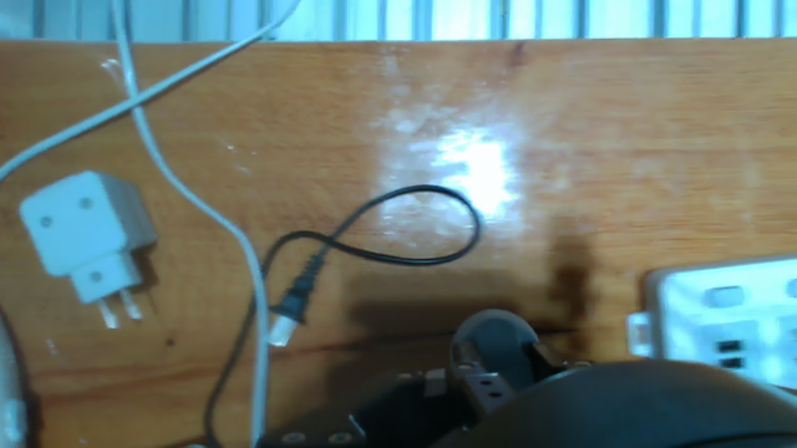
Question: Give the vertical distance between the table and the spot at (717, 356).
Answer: Its height is 3.1 cm.

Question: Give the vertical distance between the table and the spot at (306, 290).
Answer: Its height is 1.5 cm.

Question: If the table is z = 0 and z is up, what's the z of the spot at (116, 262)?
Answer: Its height is 4.3 cm.

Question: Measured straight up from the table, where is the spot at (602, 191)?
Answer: Its height is 0.0 cm.

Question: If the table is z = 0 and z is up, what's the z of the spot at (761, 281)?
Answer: Its height is 3.2 cm.

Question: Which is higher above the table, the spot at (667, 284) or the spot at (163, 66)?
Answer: The spot at (667, 284) is higher.

